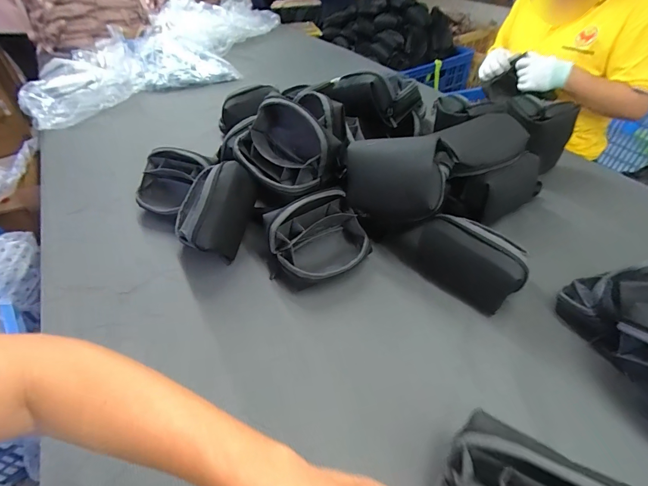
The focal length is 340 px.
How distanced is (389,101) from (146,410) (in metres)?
0.70

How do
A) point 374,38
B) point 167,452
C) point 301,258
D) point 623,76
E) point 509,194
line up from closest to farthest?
point 167,452
point 301,258
point 509,194
point 623,76
point 374,38

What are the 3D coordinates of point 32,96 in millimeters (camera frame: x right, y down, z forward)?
(-1146, -578, 1330)

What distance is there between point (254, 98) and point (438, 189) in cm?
62.6

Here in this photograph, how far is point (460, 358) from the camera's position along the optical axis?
49.4 cm

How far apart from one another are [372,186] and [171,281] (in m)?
0.41

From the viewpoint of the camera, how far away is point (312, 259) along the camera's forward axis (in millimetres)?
604

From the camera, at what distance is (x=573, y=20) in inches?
36.67

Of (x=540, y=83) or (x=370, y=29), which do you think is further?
(x=370, y=29)

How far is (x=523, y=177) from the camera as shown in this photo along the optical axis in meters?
0.69

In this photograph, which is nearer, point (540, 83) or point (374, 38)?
point (540, 83)

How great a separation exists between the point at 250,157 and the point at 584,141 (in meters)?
1.10

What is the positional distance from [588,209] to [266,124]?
0.74 m

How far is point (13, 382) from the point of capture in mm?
216

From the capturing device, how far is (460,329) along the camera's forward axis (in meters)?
0.52

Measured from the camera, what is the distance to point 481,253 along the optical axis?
516 millimetres

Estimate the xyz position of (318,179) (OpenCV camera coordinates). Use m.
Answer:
(-0.010, -0.114, 0.602)

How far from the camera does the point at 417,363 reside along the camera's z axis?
507 mm

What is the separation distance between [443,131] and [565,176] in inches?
15.21

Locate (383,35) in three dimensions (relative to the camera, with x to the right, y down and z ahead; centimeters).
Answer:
(38.0, -133.2, 216.9)

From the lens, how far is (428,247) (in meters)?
0.56

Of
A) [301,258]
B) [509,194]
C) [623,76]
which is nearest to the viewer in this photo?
[301,258]

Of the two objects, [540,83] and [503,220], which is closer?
[503,220]
